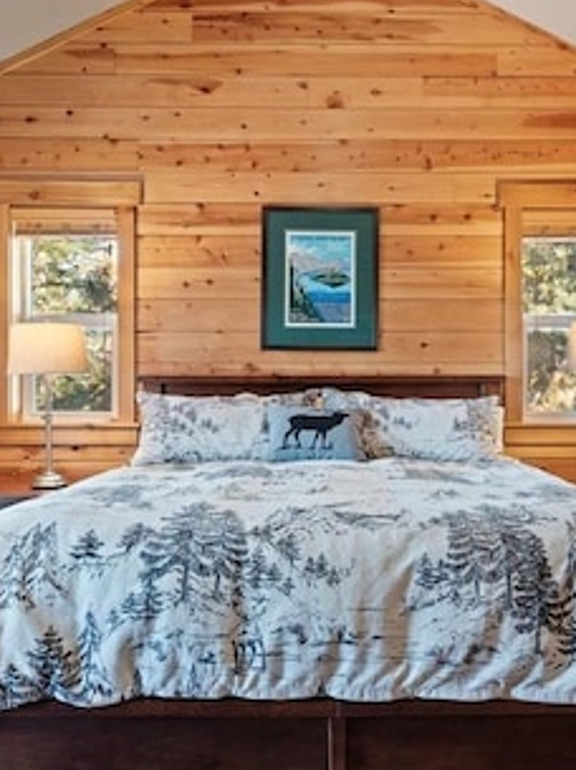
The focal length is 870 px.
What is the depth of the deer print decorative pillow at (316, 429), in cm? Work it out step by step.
Endpoints: (267, 434), (361, 434)
Physical size ≈ 36.9 cm
Size in pixels = 361 - 267 = 94 px
Depth = focal length × physical size / size in pixels = 870 × 36.9 / 94 = 341.5 cm
